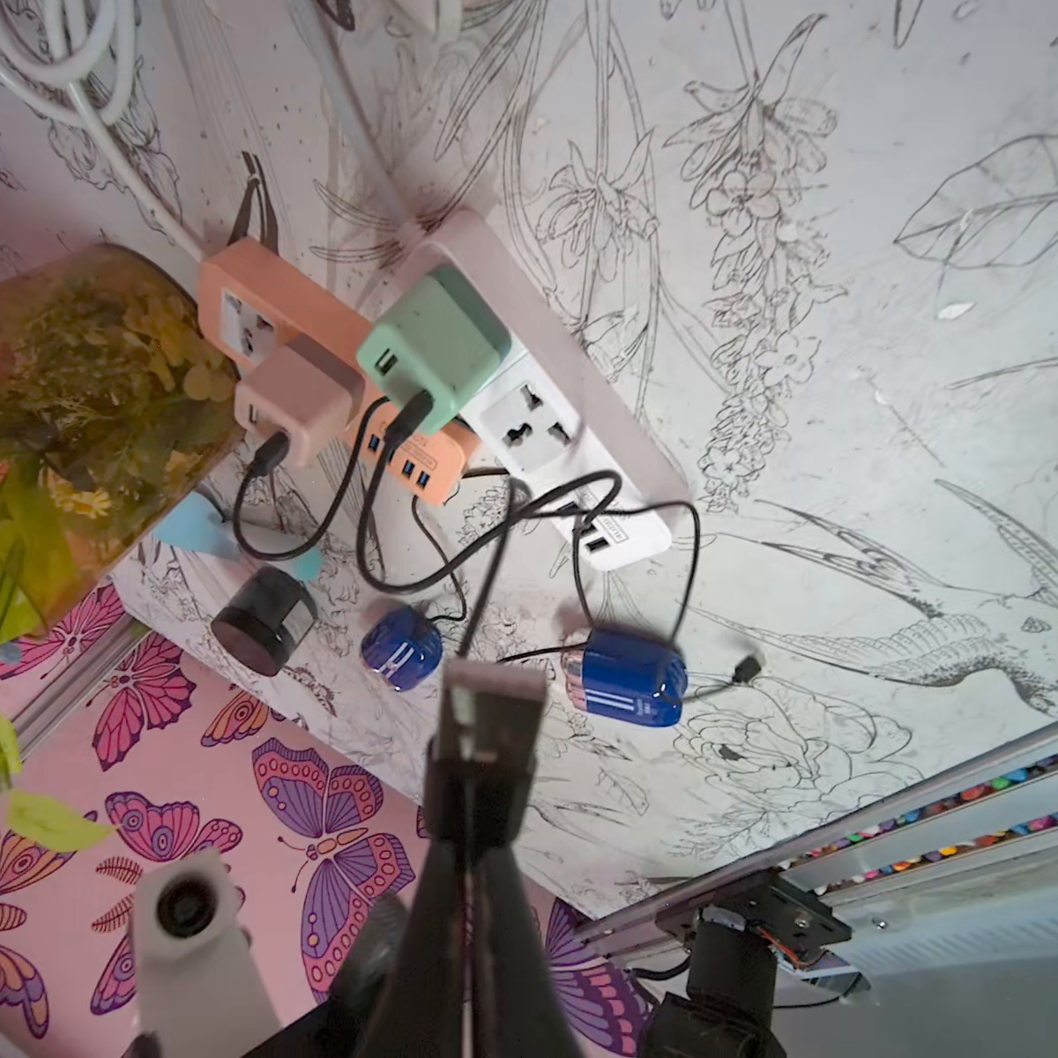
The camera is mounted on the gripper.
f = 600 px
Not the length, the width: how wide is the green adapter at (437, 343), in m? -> Probably around 0.051 m.
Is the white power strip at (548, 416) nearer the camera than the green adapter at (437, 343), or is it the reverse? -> The green adapter, by the look of it.
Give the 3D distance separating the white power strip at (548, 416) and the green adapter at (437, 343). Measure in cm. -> It comes to 6.3 cm.
